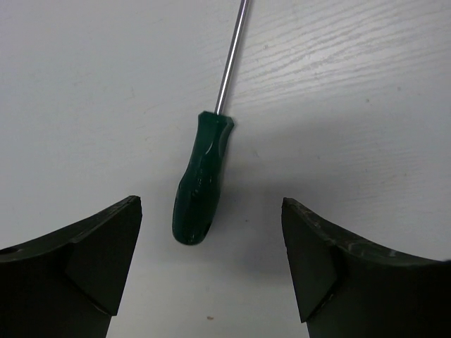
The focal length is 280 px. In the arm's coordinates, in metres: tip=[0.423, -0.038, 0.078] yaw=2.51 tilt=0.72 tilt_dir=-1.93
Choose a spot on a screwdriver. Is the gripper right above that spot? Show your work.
Screwdriver: pixel (199, 186)
Where the gripper would land: (233, 178)
Error right in the image ≈ -0.018 m
Error up in the image ≈ -0.002 m
Image right, in the arm's axes = (cos(yaw), sin(yaw)) = (cos(2.51), sin(2.51)) = (-0.807, 0.590)
Image up, in the arm's axes = (-sin(yaw), cos(yaw)) = (-0.590, -0.807)
Move = error right × image right + error up × image up = -0.018 × (-0.807, 0.590) + (-0.002) × (-0.590, -0.807) = (0.016, -0.009) m
Goal = tip + move = (0.423, -0.038) + (0.016, -0.009) = (0.439, -0.047) m
Length of the move = √(0.016² + (-0.009)²) = 0.018 m
Lined up (within 0.02 m)? 0.018 < 0.02, so yes
